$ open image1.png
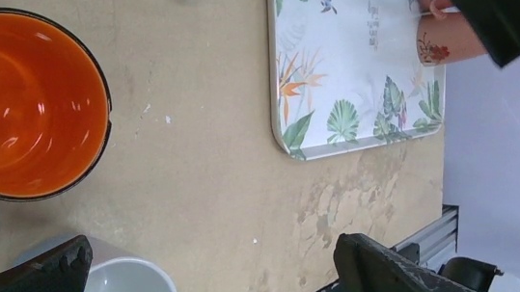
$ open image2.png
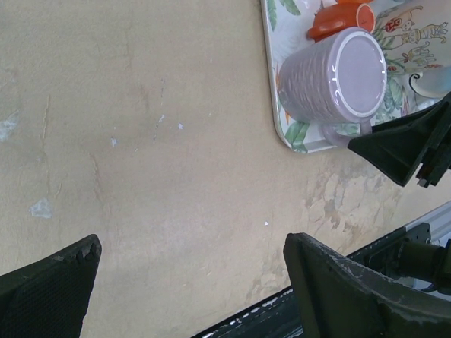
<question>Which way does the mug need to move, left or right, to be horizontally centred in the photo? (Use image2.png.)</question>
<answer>left</answer>
